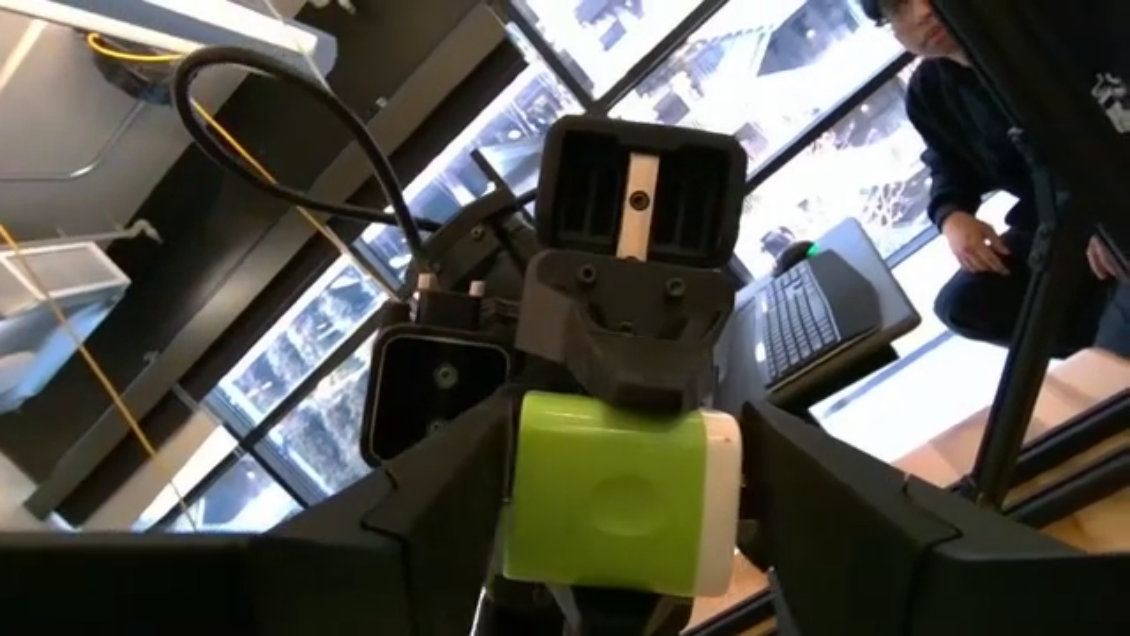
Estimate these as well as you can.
Q: What's nearer the camera in this picture, the white lamp or the green-and-white plug-shaped block?
A: Comparing how far the white lamp and the green-and-white plug-shaped block are from the camera, the nearer is the green-and-white plug-shaped block.
Q: Would you mind estimating how wide the green-and-white plug-shaped block is?
A: The estimated width of the green-and-white plug-shaped block is 1.5 inches.
